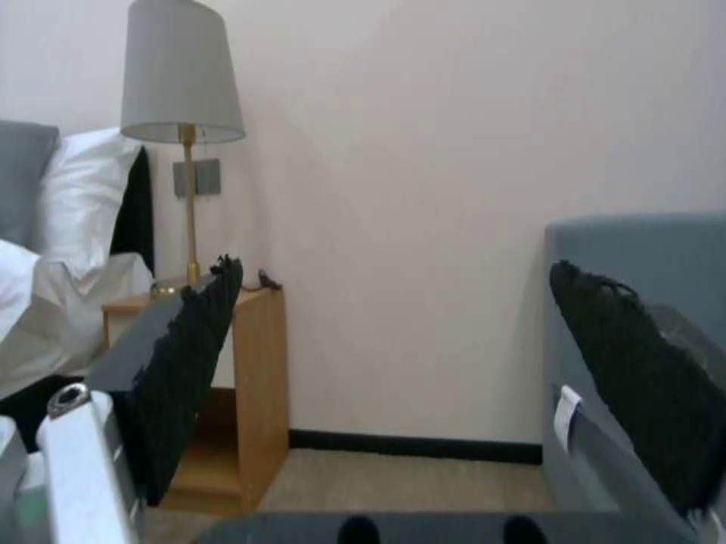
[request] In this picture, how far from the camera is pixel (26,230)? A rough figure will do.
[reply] 96cm
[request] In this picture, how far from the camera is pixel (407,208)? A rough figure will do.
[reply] 118cm
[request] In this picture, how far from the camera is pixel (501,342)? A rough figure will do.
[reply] 115cm
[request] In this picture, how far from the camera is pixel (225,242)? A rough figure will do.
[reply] 130cm
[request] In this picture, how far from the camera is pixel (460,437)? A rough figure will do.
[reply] 118cm
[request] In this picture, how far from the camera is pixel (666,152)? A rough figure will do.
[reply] 104cm
